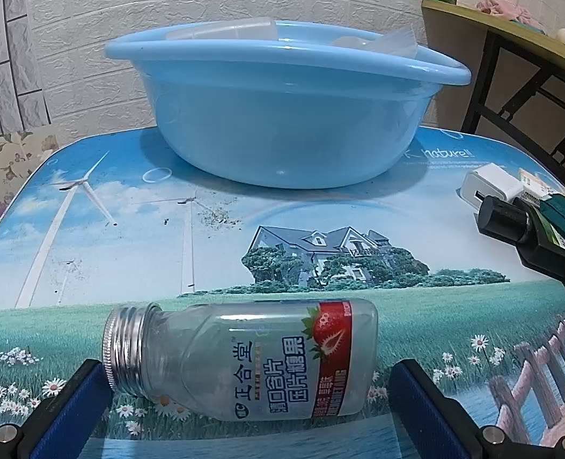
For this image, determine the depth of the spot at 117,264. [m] 0.148 metres
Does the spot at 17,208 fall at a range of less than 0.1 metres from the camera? nope
